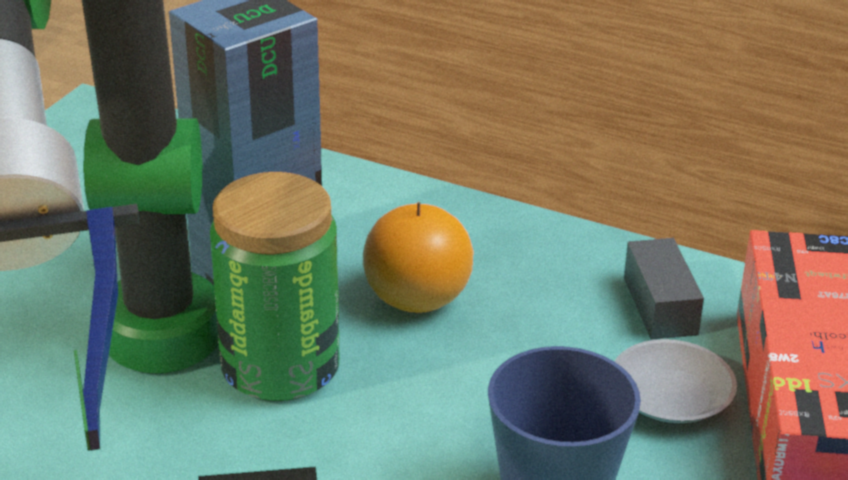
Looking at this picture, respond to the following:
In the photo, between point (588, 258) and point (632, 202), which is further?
point (632, 202)

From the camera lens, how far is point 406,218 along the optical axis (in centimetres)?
101.5

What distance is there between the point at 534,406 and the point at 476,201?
29.1cm

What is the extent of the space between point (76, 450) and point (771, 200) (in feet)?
2.542

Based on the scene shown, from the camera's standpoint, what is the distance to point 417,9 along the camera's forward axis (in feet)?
5.000

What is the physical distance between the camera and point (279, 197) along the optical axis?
3.028ft

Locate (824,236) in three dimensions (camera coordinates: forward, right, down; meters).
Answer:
(1.000, 0.261, -0.002)

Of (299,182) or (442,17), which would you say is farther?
(442,17)

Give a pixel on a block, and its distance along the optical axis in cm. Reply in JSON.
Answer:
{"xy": [663, 288], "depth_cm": 101.7}

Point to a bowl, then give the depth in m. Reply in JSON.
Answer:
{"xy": [679, 380], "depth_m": 0.982}

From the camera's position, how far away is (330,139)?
1662 mm

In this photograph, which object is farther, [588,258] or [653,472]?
[588,258]

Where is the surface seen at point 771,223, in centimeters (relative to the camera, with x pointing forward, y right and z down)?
(147.2, 33.3, -1.6)

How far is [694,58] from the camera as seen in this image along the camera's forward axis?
1.416m

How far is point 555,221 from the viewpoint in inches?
44.71

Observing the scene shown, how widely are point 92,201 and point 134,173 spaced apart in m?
0.033

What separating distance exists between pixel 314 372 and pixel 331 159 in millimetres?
286

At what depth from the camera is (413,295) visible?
1.008 meters

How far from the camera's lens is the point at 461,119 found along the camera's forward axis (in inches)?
61.82
